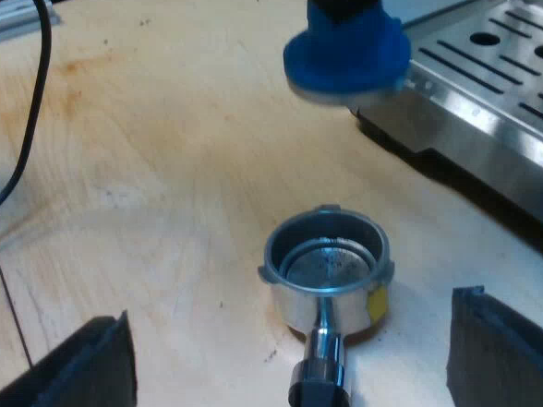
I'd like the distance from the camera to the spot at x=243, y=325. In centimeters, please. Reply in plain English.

Around 28.6 cm.

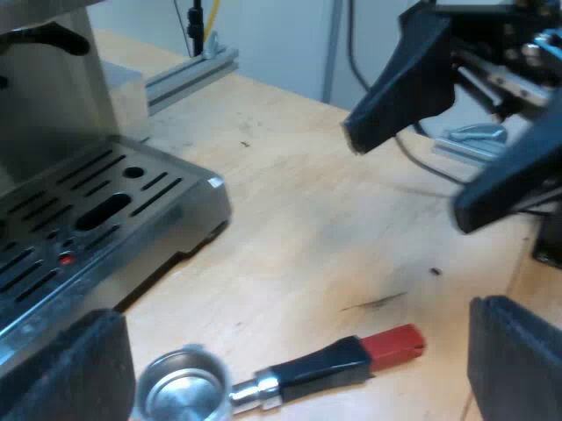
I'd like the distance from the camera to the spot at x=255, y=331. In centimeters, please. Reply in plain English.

Around 41.6 cm.

